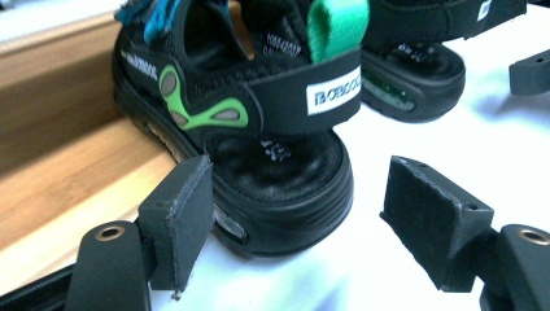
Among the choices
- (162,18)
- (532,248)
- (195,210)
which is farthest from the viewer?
(162,18)

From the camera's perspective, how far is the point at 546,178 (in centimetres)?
16.7

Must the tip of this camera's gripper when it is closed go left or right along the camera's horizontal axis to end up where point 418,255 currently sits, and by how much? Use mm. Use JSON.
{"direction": "right", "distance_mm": 31}

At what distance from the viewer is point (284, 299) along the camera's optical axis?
0.120 meters

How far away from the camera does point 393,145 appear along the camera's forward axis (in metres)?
0.182

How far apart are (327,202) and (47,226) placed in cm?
12.8

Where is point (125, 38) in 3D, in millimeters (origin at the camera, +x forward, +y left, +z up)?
(146, 78, 61)

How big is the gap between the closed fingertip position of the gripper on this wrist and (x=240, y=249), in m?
0.043

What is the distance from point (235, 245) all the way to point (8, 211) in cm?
11.3

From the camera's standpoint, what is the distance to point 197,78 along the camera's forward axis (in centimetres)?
10.3

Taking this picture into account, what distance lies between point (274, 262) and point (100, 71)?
19.9 centimetres

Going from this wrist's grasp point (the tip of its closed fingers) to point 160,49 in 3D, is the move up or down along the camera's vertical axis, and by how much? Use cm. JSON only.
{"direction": "up", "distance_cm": 5.0}

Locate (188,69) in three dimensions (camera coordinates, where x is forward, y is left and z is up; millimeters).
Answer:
(106, 32, 33)

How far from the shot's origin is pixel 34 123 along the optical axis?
0.583 ft

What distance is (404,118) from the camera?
0.194 m

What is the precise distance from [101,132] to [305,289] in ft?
0.493

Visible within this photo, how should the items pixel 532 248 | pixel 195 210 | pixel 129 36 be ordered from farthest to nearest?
pixel 129 36 > pixel 195 210 > pixel 532 248

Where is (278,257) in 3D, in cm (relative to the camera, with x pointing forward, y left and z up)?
(13.2, -0.1, -4.8)

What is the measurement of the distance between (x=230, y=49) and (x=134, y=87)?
58 mm

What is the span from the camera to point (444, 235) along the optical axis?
7.0cm

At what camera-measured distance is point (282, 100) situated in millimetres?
86

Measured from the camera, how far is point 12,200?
0.140m

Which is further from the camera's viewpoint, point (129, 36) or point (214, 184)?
point (129, 36)

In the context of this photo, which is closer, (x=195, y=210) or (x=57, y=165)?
(x=195, y=210)

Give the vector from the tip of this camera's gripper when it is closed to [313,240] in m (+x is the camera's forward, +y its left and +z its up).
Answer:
(0.004, -0.006, -0.028)

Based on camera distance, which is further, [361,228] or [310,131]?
[361,228]
